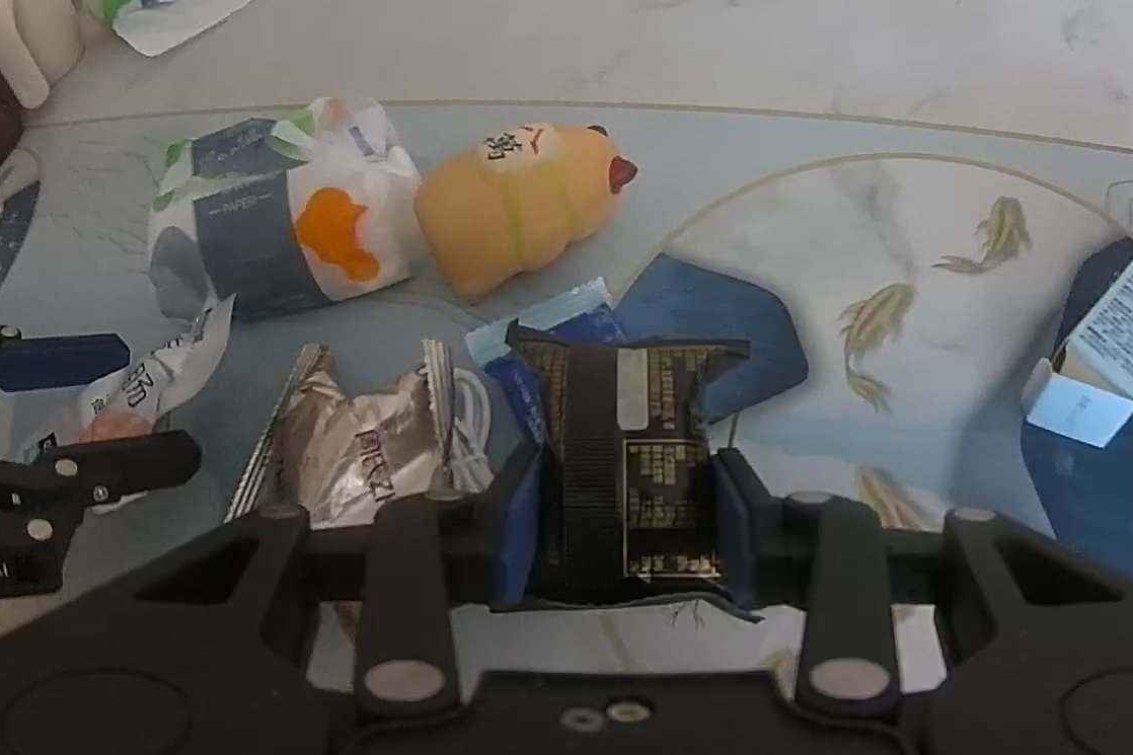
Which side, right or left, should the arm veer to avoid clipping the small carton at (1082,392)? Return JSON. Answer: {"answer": "left"}
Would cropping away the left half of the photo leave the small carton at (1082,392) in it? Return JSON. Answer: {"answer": "yes"}
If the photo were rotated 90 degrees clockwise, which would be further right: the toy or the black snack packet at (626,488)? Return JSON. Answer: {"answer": "the toy"}
